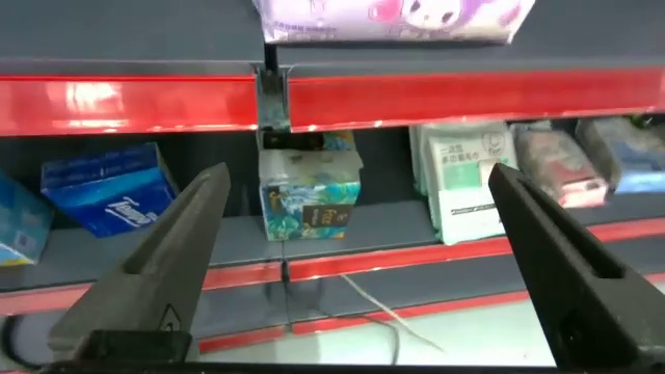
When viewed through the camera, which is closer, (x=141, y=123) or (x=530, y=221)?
(x=530, y=221)

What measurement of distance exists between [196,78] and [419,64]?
164mm

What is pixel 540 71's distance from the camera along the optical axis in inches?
10.83

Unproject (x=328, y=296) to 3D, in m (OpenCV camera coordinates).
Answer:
(-0.005, 0.305, 0.943)

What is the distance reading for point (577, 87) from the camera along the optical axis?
0.29m

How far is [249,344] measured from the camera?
3.075 ft

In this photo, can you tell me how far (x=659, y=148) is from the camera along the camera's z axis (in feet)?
2.49

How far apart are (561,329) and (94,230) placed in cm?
65.1

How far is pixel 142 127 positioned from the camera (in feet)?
0.79

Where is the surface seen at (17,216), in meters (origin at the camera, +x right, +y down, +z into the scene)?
(-0.478, 0.045, 0.513)

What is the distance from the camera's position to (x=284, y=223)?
550 mm

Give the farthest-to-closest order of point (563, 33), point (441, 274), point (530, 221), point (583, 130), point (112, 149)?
point (441, 274) > point (583, 130) > point (112, 149) > point (563, 33) > point (530, 221)

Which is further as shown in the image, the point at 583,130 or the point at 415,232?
the point at 583,130

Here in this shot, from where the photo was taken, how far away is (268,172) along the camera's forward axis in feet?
1.46

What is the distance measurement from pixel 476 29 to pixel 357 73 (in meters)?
0.10

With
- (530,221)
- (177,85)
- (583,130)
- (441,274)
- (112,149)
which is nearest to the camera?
(530,221)

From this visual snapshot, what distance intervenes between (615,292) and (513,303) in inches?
46.24

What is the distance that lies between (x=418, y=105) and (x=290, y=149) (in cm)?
23.4

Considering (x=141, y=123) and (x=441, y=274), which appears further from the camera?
(x=441, y=274)

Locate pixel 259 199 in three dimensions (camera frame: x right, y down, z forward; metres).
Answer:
(-0.137, 0.025, 0.653)

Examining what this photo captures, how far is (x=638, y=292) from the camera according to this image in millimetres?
71

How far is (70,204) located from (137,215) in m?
0.10

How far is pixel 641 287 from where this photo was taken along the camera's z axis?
72 millimetres
